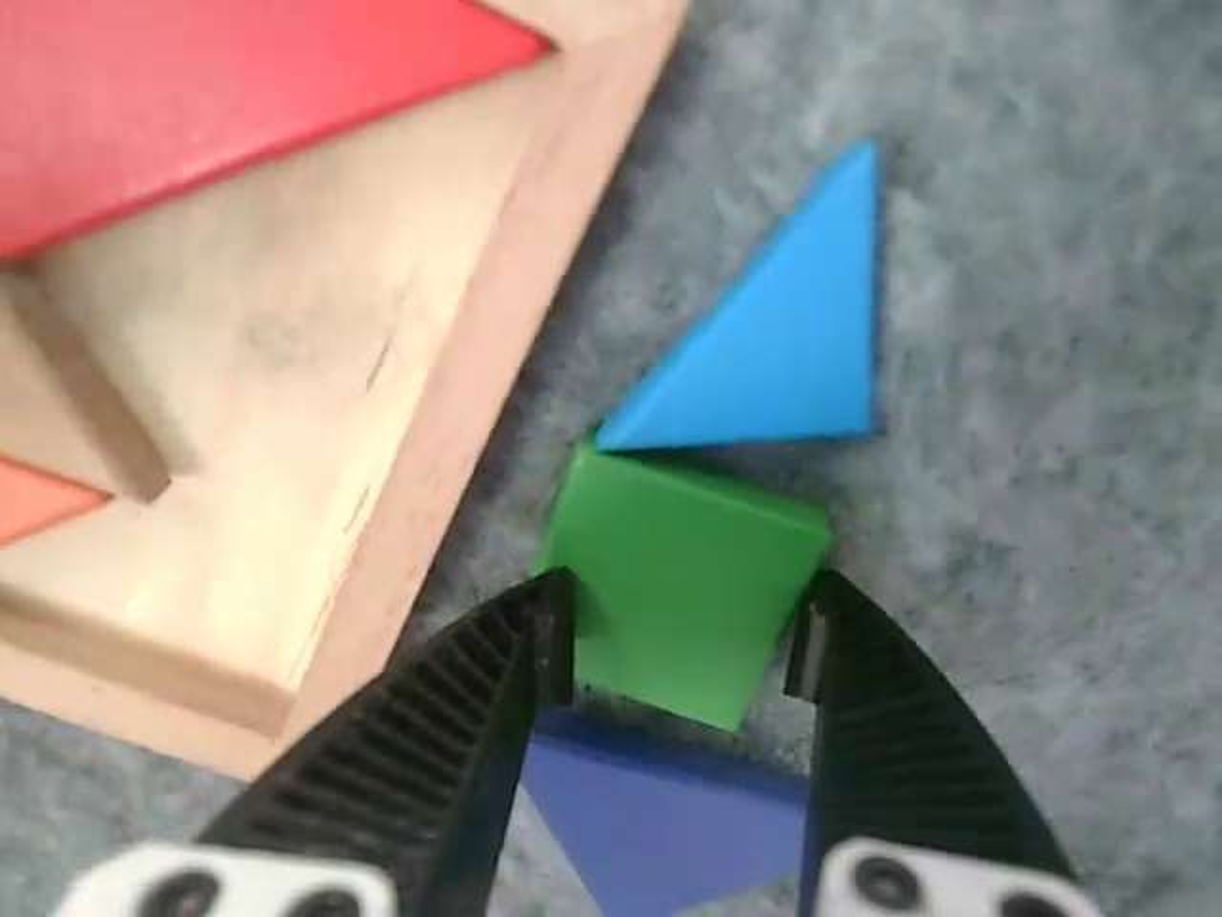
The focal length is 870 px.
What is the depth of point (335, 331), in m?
0.113
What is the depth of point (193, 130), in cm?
9.4
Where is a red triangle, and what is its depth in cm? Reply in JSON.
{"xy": [134, 100], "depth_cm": 9.3}
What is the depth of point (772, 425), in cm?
11.0
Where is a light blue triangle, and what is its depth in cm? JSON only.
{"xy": [774, 367], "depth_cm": 10.7}
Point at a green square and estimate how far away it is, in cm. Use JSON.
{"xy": [694, 562], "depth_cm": 11.7}
